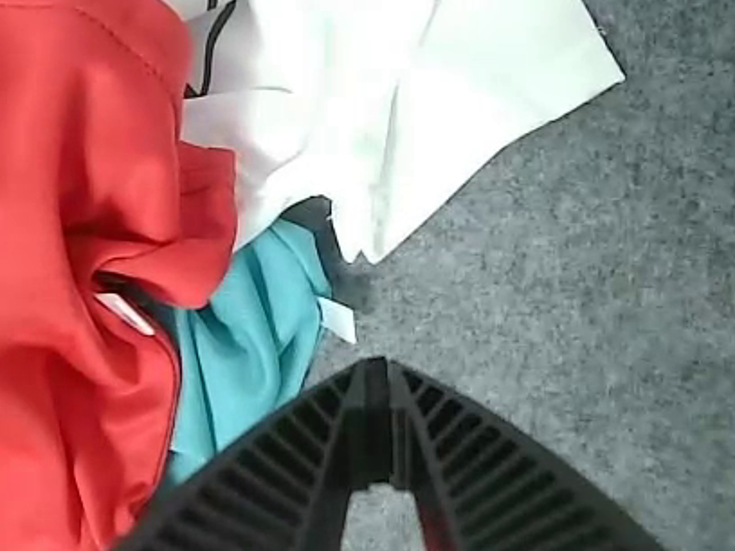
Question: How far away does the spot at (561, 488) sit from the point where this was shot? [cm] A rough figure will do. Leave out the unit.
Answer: 10

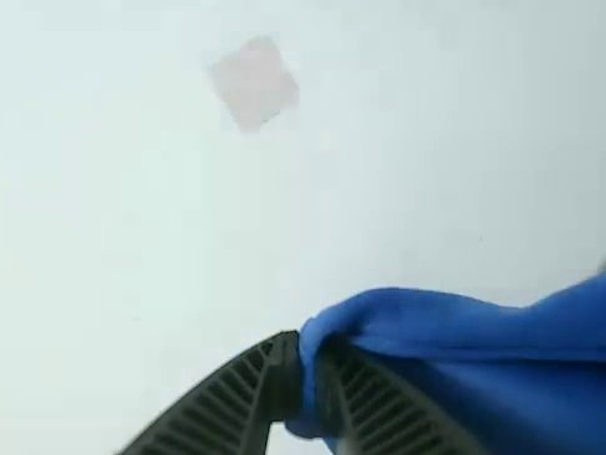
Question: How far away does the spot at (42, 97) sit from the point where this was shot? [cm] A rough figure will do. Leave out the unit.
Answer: 45

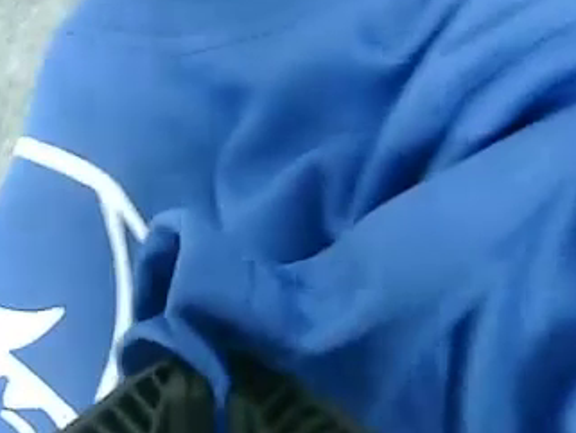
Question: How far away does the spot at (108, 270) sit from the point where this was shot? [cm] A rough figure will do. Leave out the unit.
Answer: 19

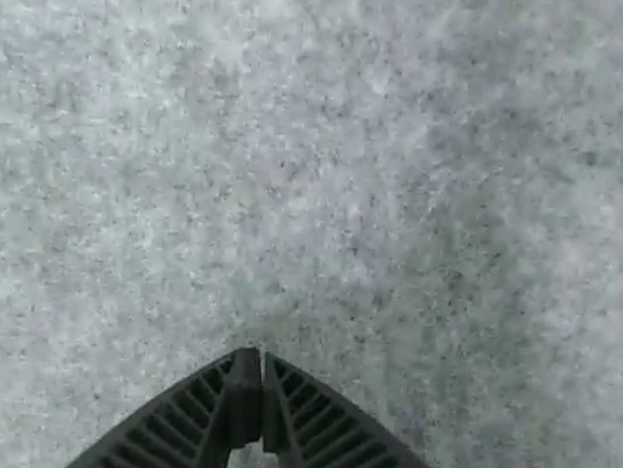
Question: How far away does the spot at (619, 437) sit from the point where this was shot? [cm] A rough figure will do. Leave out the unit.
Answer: 14

